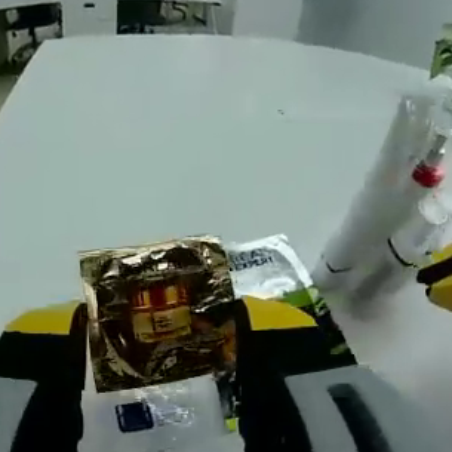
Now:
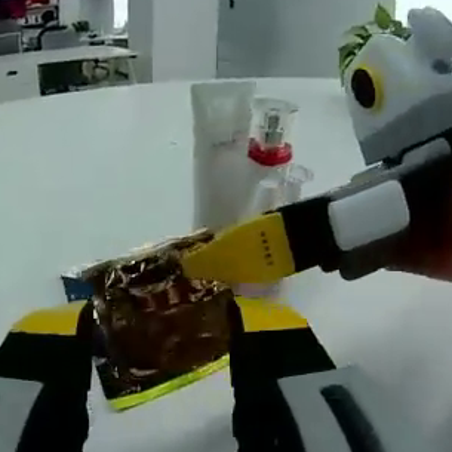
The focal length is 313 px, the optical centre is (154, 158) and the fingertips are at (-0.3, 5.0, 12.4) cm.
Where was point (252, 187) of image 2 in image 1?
[410, 208]
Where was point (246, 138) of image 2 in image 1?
[413, 162]
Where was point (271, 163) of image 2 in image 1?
[428, 184]
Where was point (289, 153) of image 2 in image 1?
[441, 174]
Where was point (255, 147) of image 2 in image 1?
[421, 168]
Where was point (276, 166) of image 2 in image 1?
[432, 189]
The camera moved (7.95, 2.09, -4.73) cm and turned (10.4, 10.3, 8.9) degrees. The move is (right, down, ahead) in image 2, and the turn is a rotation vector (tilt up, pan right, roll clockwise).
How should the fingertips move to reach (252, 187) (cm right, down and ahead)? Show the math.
Same point in image 1: (410, 208)
Lens distortion: too large to triangulate
Depth ≈ 23.6 cm
Right of the camera ≈ 7.7 cm
Down from the camera ≈ 2.3 cm
From the fingertips = (right, down, depth) - fingertips = (7.7, 2.3, 23.6) - (-0.3, 5.0, 12.4) = (8.0, -2.7, 11.2) cm
Is that point where the fingertips would close? no
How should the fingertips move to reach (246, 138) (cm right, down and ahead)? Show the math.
Same point in image 1: (413, 162)
Lens distortion: too large to triangulate
Depth ≈ 23.7 cm
Right of the camera ≈ 7.2 cm
Down from the camera ≈ -1.6 cm
From the fingertips = (right, down, depth) - fingertips = (7.2, -1.6, 23.7) - (-0.3, 5.0, 12.4) = (7.5, -6.6, 11.3) cm
Is that point where the fingertips would close? no
